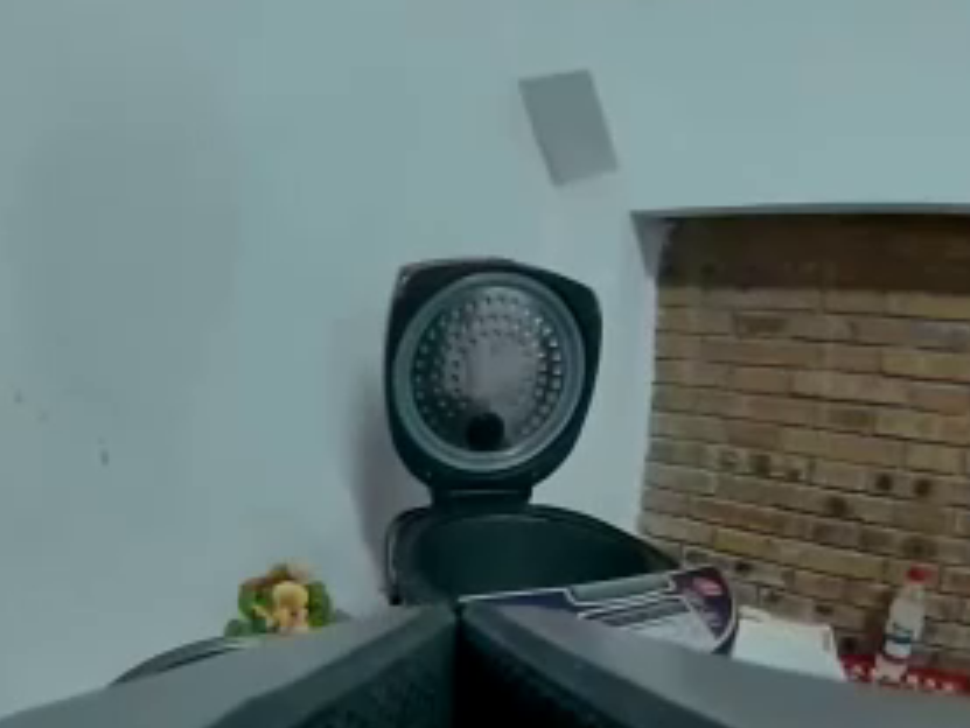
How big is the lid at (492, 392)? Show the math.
Actual size ~ 26.9 cm
Endpoints: (492, 260), (492, 491)
Size in the image = 491 - 260 = 231 px
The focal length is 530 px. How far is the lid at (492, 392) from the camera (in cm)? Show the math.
Depth = focal length * actual size / size in the image = 530 * 26.9 / 231 = 61.7 cm
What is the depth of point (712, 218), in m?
1.063
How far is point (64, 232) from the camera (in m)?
0.391
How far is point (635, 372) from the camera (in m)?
1.099
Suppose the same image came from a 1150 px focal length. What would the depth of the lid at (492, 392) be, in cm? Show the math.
Depth = focal length * actual size / size in the image = 1150 * 26.9 / 231 = 133.9 cm
